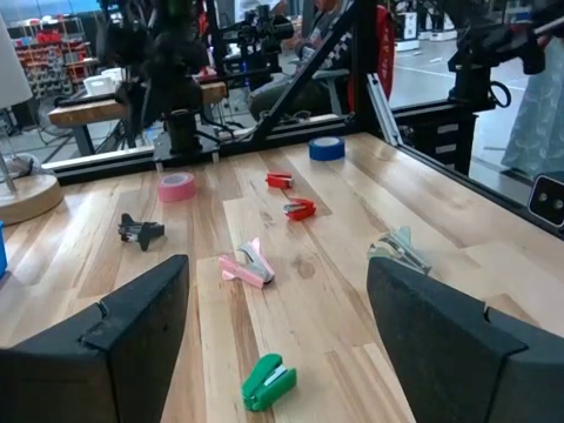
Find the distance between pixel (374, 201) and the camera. 519 mm
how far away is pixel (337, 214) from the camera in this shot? 498 mm
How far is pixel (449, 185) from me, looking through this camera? 542 mm
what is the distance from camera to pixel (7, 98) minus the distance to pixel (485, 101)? -323 mm
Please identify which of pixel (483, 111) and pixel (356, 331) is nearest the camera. Pixel (356, 331)
